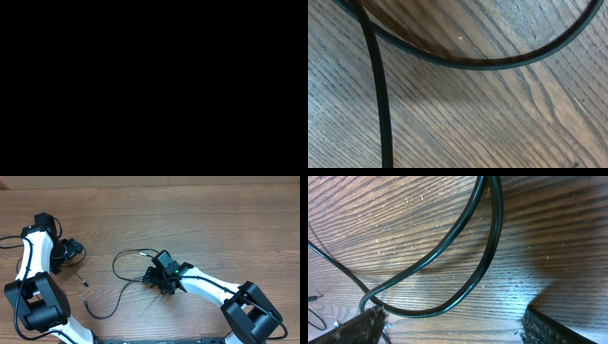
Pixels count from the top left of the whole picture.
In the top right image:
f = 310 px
i need the depth for the point at (444, 140)
Give it in centimetres. 18.1 centimeters
i need the depth for the point at (455, 63)
Give it in centimetres. 15.8 centimeters
If you stretched a string from the point at (444, 140) straight to the point at (455, 63), how long would it be, in centimetres? 5.0 centimeters
